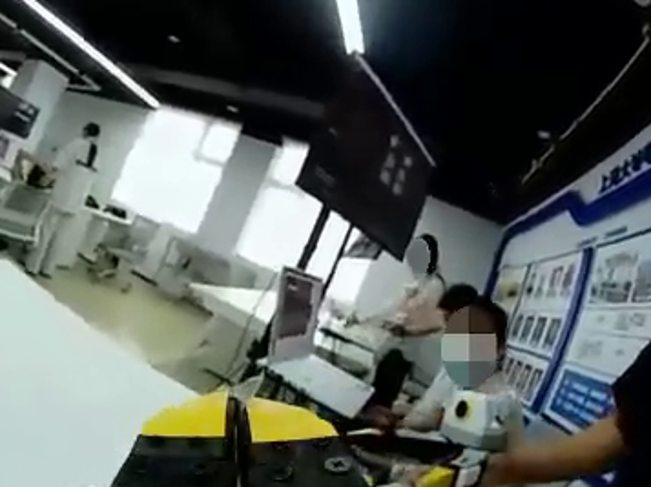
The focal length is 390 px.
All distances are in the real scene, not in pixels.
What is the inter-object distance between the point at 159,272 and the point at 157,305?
0.738 meters

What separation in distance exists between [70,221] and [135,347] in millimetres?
1526

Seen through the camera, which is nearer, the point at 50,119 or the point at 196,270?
the point at 196,270

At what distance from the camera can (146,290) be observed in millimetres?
4484

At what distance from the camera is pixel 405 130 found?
1040 millimetres

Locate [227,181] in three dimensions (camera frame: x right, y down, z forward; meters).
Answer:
(-1.336, -0.849, 5.112)

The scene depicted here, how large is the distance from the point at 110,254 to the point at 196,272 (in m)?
1.187

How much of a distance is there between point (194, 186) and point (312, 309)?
14.642 ft

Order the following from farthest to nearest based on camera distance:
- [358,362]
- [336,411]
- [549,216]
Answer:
1. [549,216]
2. [358,362]
3. [336,411]

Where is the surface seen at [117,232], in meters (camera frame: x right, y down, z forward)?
(-2.552, -0.111, 4.285)

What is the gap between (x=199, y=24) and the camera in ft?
10.337

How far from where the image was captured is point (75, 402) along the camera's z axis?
486 millimetres

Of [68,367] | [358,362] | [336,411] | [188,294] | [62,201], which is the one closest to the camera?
[68,367]

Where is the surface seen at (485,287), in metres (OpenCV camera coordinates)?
(1.965, 0.540, 4.384)

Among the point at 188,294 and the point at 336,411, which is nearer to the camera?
the point at 336,411

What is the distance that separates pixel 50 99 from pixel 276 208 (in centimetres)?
423.3

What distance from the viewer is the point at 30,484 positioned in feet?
0.888

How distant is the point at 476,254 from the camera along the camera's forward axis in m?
4.523

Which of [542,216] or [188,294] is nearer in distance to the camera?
[542,216]

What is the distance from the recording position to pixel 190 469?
0.211 feet

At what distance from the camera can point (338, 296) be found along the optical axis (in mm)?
4576

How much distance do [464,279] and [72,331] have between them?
4.356m

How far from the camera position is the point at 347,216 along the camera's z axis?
3.071ft
